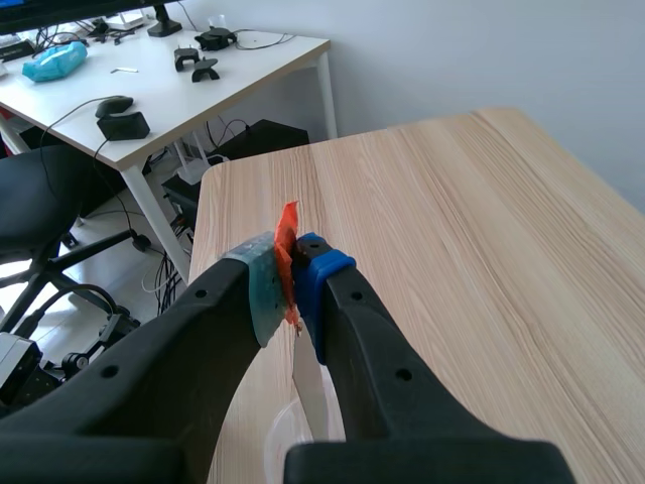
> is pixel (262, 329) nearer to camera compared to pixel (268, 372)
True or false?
True.
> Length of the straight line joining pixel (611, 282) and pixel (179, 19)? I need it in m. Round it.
Somewhere around 1.6 m.
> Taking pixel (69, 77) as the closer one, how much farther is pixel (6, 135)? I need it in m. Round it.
About 0.4 m.
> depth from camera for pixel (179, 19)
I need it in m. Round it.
I'd say 1.5 m.
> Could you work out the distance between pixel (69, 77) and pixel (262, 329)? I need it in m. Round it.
Roughly 1.5 m.
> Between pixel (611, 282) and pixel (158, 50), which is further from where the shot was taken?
Pixel (158, 50) is more distant.
